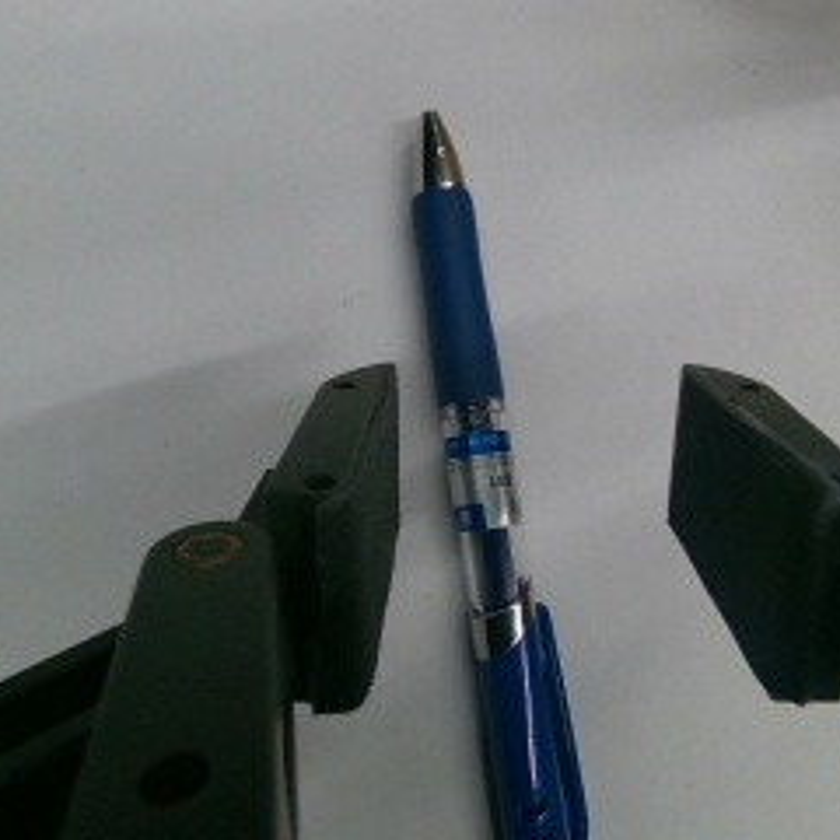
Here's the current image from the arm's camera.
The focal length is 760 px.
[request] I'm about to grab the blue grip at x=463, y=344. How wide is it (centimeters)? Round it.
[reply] 1 centimeter
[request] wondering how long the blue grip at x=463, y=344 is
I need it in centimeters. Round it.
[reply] 4 centimeters
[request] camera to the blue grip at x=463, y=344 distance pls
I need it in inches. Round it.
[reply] 5 inches
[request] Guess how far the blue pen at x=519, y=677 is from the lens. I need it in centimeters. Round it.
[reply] 13 centimeters
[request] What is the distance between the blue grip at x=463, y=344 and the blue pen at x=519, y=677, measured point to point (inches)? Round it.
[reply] 2 inches
